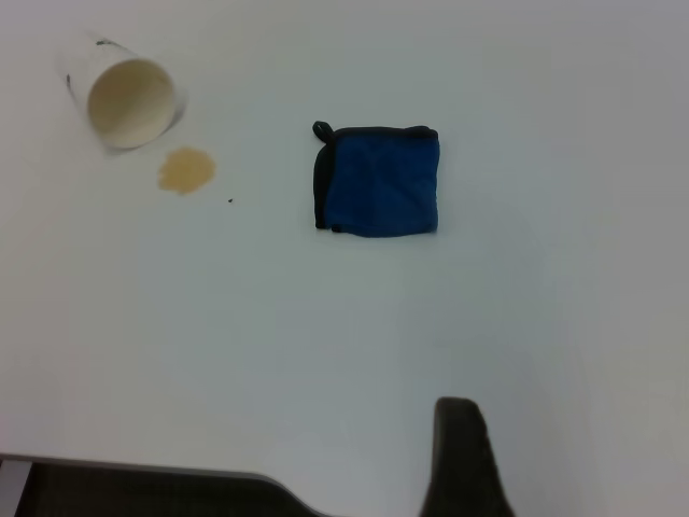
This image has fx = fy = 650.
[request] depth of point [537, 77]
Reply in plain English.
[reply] From where the picture was taken, point [537, 77] is about 65.0 cm away.
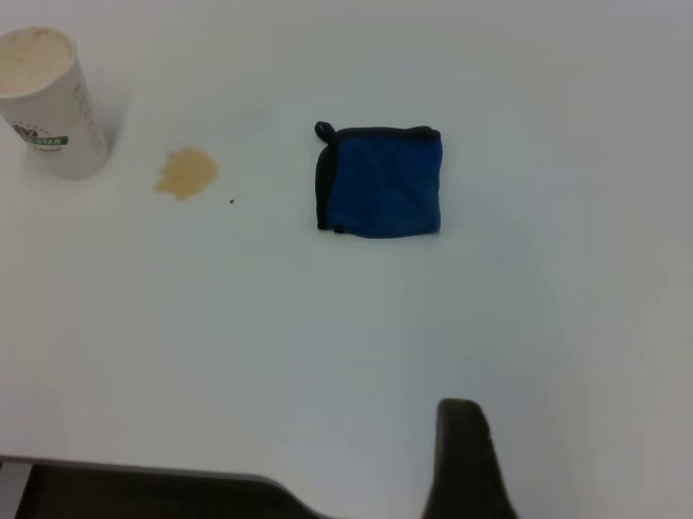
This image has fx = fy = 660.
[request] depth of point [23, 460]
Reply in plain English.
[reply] From where the picture was taken, point [23, 460] is about 47.8 cm away.
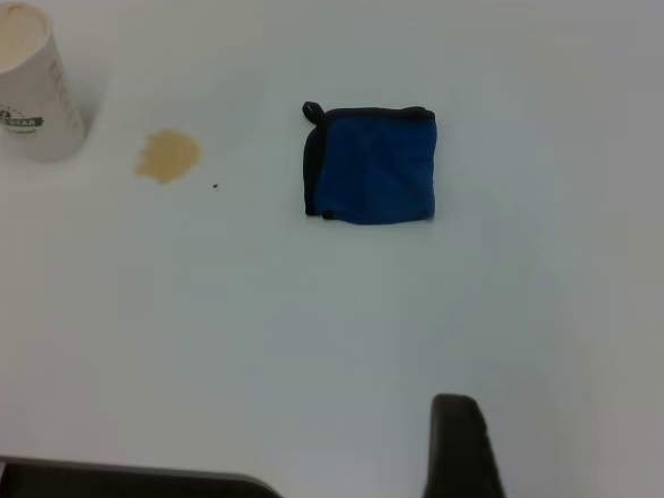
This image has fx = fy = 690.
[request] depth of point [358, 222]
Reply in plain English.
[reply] From where the picture was taken, point [358, 222] is about 56.1 cm away.
